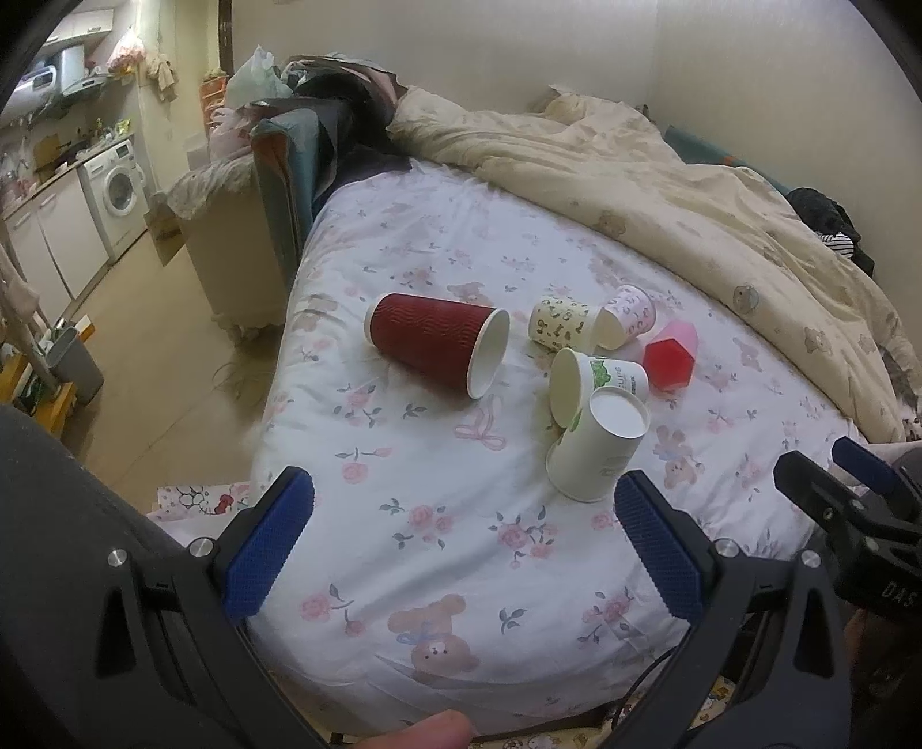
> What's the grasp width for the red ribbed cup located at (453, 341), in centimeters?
7.2 cm
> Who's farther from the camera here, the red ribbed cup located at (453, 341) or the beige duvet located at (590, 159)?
The beige duvet
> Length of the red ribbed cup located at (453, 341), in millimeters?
139 mm
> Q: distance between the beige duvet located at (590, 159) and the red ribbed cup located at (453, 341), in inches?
32.0 in
